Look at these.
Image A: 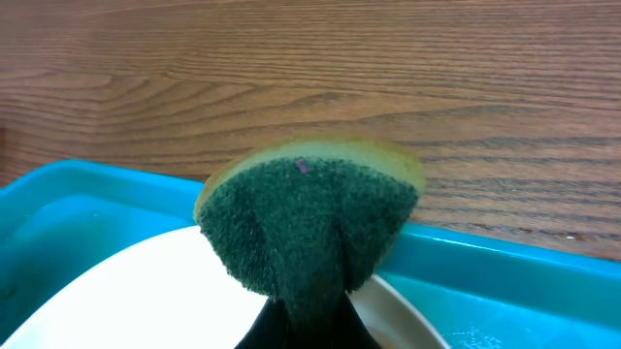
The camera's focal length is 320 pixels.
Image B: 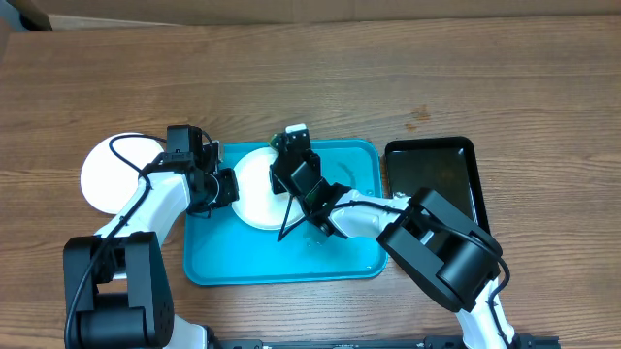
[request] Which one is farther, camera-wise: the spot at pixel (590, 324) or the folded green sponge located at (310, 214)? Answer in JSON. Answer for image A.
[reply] {"answer": "spot at pixel (590, 324)"}
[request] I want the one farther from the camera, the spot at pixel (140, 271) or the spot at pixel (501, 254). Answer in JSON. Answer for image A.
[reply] {"answer": "spot at pixel (140, 271)"}
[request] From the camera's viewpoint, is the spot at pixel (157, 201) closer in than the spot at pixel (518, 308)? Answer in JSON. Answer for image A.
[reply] {"answer": false}
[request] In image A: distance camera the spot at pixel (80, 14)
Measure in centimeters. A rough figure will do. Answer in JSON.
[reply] {"answer_cm": 32}
